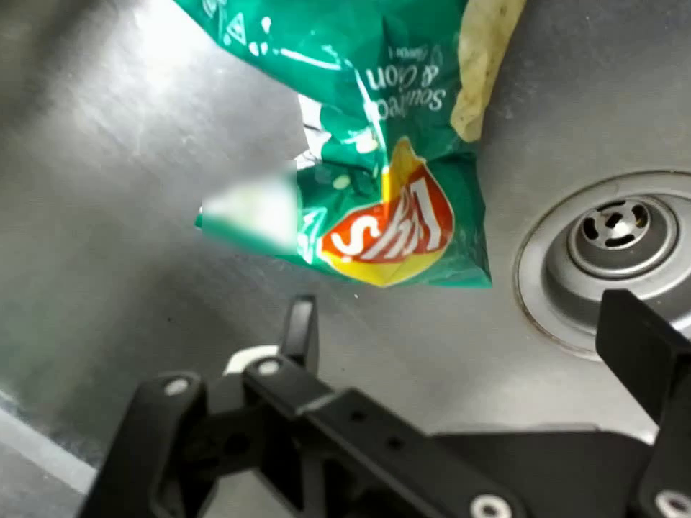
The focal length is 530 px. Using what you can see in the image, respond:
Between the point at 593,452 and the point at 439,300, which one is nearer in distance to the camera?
the point at 593,452

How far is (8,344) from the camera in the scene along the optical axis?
196mm

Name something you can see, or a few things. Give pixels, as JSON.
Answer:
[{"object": "crinkly green foil snack packet", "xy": [390, 123]}]

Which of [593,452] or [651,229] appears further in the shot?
[651,229]

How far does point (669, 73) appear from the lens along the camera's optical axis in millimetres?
201

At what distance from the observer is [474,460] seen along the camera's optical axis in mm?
86

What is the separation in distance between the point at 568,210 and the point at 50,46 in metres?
0.227

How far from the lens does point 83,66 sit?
0.705ft

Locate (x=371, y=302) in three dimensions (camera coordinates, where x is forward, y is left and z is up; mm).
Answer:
(282, -14, -23)

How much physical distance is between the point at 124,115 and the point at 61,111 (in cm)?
2.4

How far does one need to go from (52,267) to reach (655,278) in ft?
0.945

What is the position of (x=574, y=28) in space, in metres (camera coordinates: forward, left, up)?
(0.197, -0.086, 0.087)

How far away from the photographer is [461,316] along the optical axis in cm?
28.3

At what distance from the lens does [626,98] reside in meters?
0.208

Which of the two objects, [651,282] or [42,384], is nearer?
[42,384]

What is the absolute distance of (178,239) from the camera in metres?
0.257

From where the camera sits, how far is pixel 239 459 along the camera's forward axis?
0.116 m

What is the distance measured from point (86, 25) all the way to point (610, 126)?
212 millimetres
